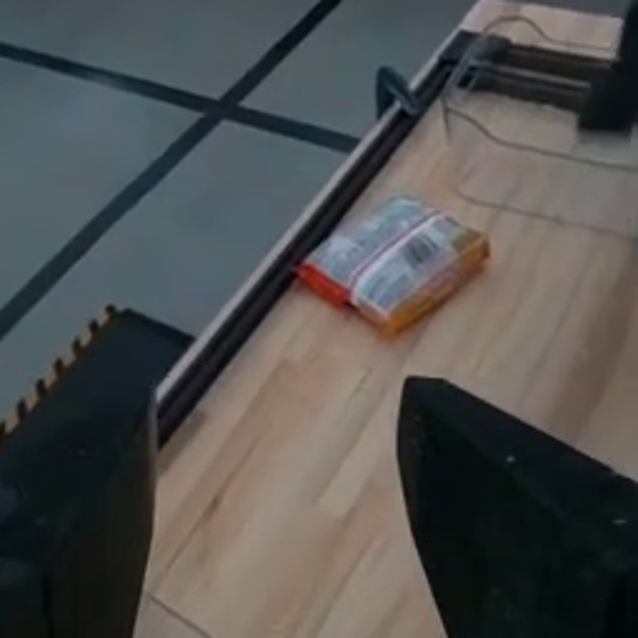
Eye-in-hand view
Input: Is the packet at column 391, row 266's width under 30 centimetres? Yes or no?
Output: yes
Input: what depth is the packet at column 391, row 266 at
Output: Maybe 69.1 centimetres.
